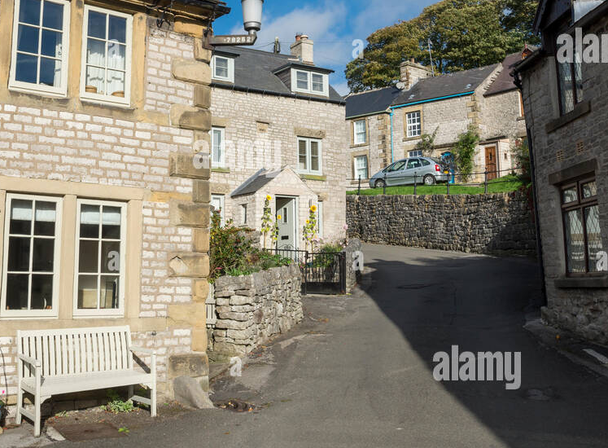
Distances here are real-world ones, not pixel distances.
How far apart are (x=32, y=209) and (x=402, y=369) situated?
6.06 metres

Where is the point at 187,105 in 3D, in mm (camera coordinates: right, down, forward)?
(-1714, -1742, 9746)

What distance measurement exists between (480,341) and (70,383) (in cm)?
745

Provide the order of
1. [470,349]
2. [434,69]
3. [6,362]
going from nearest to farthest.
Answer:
[6,362] < [470,349] < [434,69]

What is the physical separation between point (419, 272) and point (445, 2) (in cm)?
3400

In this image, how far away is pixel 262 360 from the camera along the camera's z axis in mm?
11784

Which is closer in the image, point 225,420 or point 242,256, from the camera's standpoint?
point 225,420

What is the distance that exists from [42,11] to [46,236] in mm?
3000

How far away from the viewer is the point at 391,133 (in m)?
39.5

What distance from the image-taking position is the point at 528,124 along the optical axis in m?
14.6

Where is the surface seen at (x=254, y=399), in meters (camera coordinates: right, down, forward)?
(-0.71, 2.44, 9.51)

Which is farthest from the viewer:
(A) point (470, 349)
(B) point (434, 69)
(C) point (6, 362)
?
(B) point (434, 69)

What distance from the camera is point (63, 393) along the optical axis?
26.2 ft

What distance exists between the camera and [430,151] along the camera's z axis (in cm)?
3780

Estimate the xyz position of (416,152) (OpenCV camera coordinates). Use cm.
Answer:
(617, -399, 3820)

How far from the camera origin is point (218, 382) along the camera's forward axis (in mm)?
10517

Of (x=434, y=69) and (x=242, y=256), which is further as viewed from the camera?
(x=434, y=69)

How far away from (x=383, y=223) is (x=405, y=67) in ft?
45.6

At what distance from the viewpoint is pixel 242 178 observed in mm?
25340

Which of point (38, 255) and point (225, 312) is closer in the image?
point (38, 255)

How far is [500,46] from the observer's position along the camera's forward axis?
4544 cm

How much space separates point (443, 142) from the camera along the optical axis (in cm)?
3746

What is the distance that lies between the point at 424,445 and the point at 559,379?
148 inches
